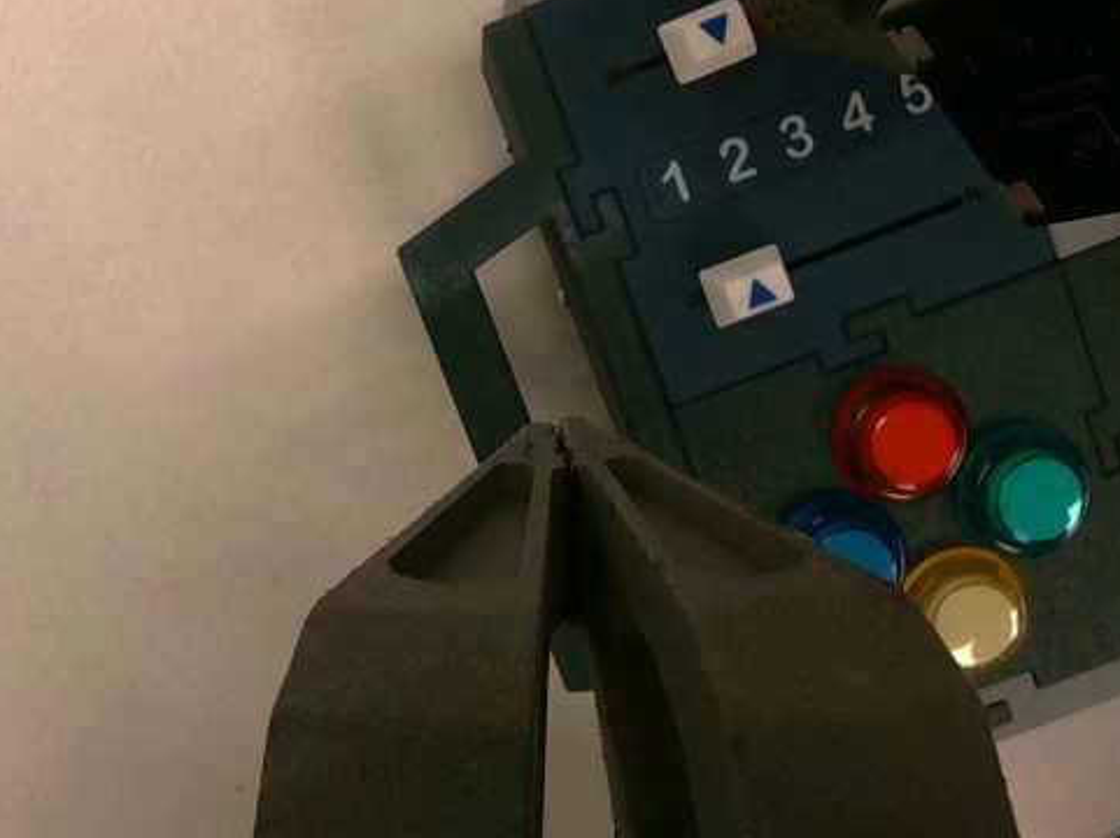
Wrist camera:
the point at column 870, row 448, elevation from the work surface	9.3 centimetres
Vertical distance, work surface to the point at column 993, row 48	20.7 centimetres
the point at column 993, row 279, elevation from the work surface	8.6 centimetres
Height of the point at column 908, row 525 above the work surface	8.6 centimetres
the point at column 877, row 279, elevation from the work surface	8.6 centimetres
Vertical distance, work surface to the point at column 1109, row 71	21.5 centimetres
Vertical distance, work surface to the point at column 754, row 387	8.6 centimetres
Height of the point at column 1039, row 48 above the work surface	21.1 centimetres
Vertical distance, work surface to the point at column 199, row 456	0.0 centimetres
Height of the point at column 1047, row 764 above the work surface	0.0 centimetres
